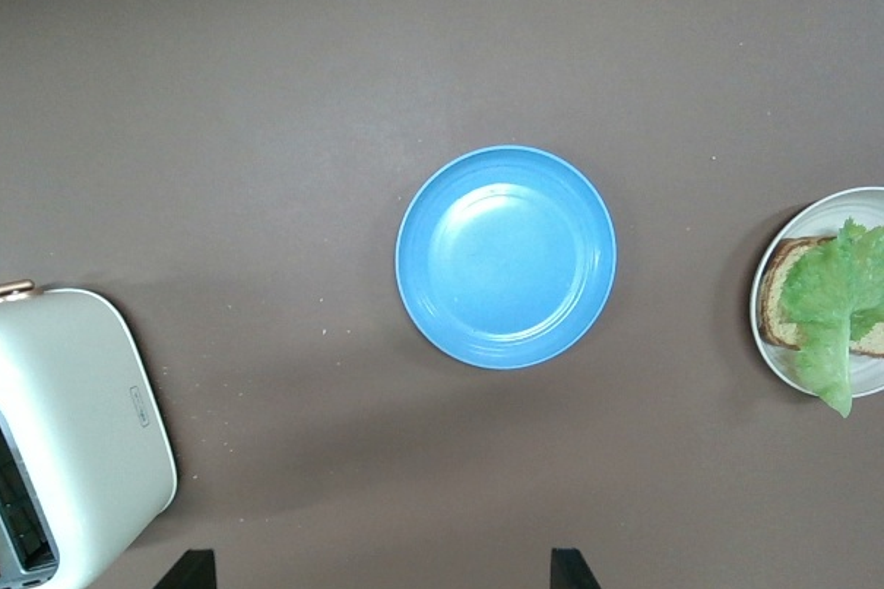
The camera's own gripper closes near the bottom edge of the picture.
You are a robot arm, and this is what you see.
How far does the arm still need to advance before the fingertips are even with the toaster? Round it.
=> 9 in
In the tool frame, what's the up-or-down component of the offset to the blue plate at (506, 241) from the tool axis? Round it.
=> up: 5 in
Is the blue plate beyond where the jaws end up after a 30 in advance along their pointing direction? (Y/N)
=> N
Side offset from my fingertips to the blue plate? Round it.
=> right: 3 in
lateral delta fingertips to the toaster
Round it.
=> left: 10 in
